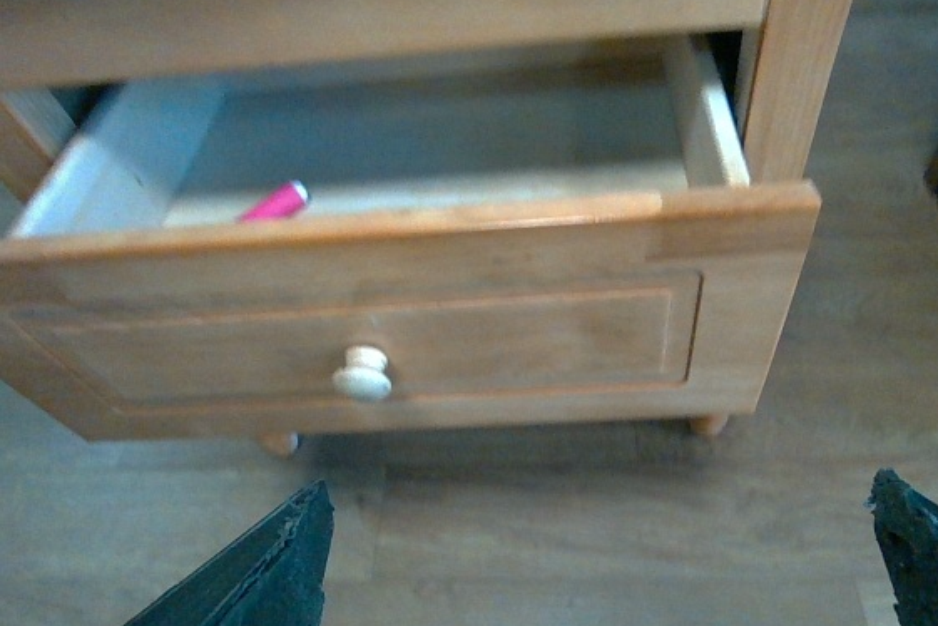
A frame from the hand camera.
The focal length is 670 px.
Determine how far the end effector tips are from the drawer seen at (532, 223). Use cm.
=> 15.9 cm
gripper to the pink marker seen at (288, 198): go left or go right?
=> left
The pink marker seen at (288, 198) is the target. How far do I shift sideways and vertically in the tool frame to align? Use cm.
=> left by 16.6 cm, down by 5.8 cm
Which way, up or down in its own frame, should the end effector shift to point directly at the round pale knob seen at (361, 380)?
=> down
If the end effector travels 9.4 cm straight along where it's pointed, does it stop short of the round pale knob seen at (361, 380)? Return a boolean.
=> true
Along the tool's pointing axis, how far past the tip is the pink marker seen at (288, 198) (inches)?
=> 13.1 in
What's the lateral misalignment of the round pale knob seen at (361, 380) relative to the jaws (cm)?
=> left by 8.6 cm
